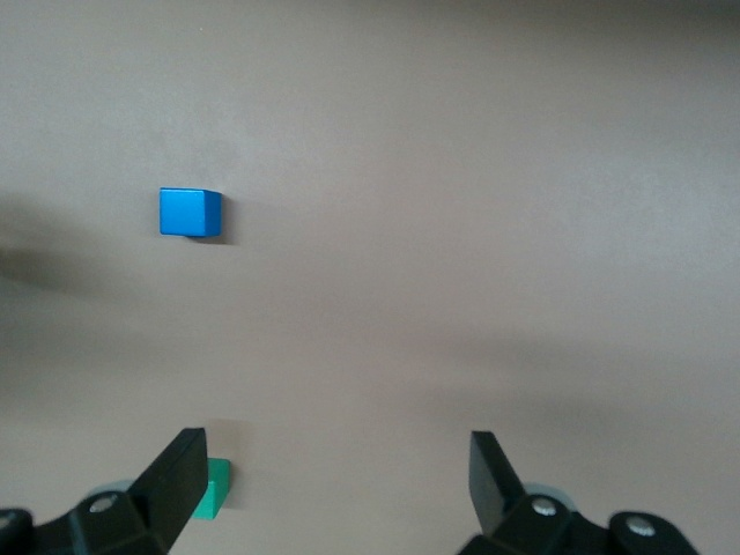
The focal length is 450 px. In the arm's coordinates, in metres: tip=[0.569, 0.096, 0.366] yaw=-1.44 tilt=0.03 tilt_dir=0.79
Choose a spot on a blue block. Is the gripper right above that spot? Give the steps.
Blue block: pixel (189, 211)
Going straight down, the gripper lands at: (367, 300)
Gap right in the picture ≈ -0.189 m
Gap up in the picture ≈ 0.107 m
Picture right, in the arm's axes = (cos(yaw), sin(yaw)) = (cos(-1.44), sin(-1.44)) = (0.130, -0.991)
Picture up, in the arm's axes = (-sin(yaw), cos(yaw)) = (0.991, 0.130)
Move = gap right · picture right + gap up · picture up = -0.189 · (0.130, -0.991) + 0.107 · (0.991, 0.130) = (0.081, 0.201) m
Target = tip + move = (0.569, 0.096) + (0.081, 0.201) = (0.650, 0.297) m
Distance to move = √(0.081² + 0.201²) = 0.217 m
Lined up (within 0.02 m)? 0.217 ≥ 0.02, so no
